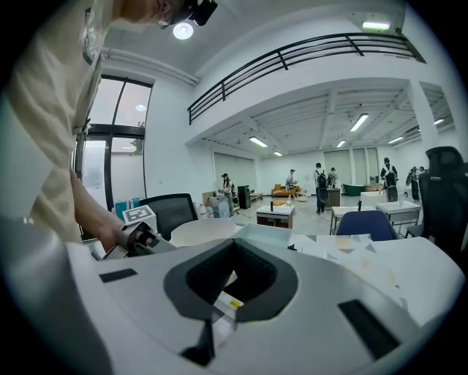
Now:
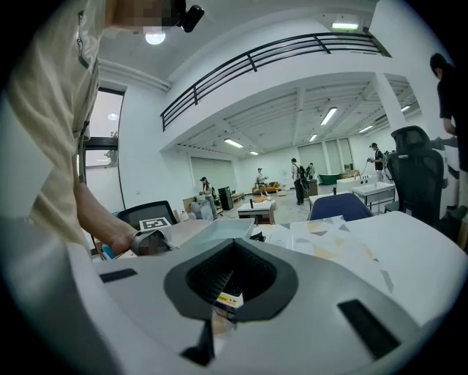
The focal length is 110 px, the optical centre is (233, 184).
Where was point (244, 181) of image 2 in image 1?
[265, 181]
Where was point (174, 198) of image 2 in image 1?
[195, 191]
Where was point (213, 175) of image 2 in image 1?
[234, 172]
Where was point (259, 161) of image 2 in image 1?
[283, 162]
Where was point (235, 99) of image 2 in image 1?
[265, 97]
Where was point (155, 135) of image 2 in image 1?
[181, 128]
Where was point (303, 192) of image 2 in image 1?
[324, 200]
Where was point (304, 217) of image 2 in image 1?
[324, 228]
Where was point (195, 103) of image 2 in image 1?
[223, 99]
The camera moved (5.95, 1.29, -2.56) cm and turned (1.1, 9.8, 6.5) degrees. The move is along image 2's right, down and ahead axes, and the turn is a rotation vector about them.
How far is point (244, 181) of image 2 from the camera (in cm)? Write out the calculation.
Same point in image 1: (265, 181)
Lens distortion: small
Corrected for the turn = (265, 181) rotated by (-1.1, -9.8, -6.5) degrees = (245, 181)
Shift in x = 245 − 244 = 1 px, too small to triangulate
Depth by eye ≈ 630.4 cm
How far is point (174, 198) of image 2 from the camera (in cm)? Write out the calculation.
Same point in image 1: (195, 191)
Lens distortion: too large to triangulate
Depth by eye ≈ 316.9 cm
